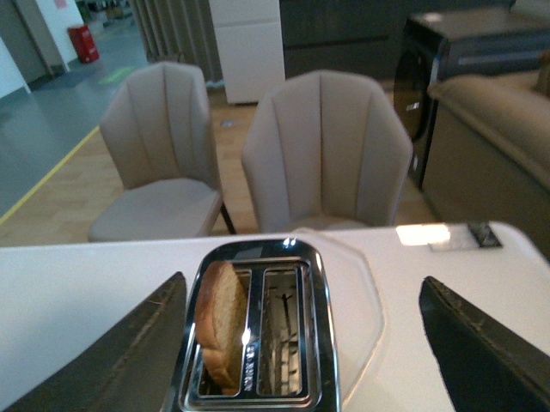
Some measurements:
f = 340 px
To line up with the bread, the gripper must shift left.
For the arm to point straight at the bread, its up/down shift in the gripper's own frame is 0.18 m down.
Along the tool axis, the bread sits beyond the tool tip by 0.16 m.
